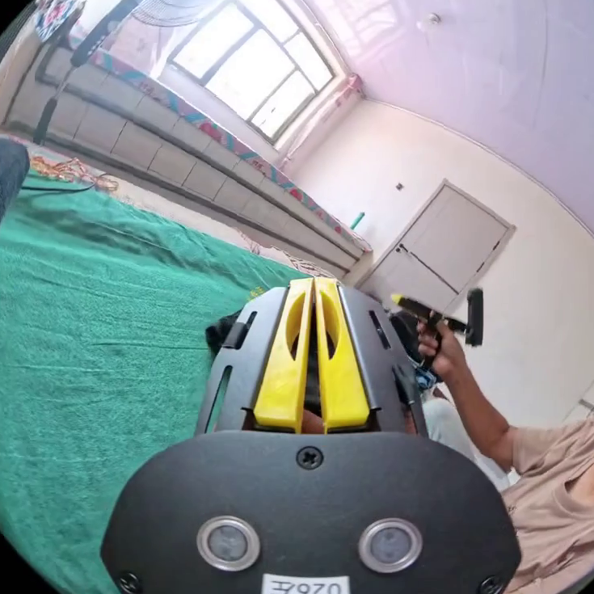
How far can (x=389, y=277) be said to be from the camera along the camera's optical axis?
2930 millimetres

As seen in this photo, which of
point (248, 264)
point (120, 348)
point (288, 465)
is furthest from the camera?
point (248, 264)

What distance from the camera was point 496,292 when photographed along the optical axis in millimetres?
2166

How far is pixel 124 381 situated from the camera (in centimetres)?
25.4

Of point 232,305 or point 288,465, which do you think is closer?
point 288,465

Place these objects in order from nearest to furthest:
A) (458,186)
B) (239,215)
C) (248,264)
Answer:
(248,264), (239,215), (458,186)

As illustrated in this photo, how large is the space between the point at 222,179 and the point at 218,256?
0.961 m

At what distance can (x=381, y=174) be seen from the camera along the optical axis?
3060mm

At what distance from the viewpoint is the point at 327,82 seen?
2.887m

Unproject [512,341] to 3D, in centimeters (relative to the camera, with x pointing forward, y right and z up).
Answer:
(197.1, 262.7, -59.5)

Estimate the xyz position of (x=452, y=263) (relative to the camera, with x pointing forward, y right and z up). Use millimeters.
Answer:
(2525, 2026, 420)

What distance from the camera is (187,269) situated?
588mm

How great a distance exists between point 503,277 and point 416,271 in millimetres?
1205

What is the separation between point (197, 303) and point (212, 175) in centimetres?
118.5

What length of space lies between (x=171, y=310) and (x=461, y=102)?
411.5cm

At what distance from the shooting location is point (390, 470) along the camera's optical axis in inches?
1.70

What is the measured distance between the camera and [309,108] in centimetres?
305.0

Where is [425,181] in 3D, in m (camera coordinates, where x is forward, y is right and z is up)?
(2.757, 1.883, 1.709)

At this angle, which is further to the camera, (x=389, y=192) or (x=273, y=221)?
(x=389, y=192)

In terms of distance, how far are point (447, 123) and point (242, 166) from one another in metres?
3.681

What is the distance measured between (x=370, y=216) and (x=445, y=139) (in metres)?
1.944

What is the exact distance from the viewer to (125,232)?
464 millimetres

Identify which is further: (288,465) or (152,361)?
(152,361)
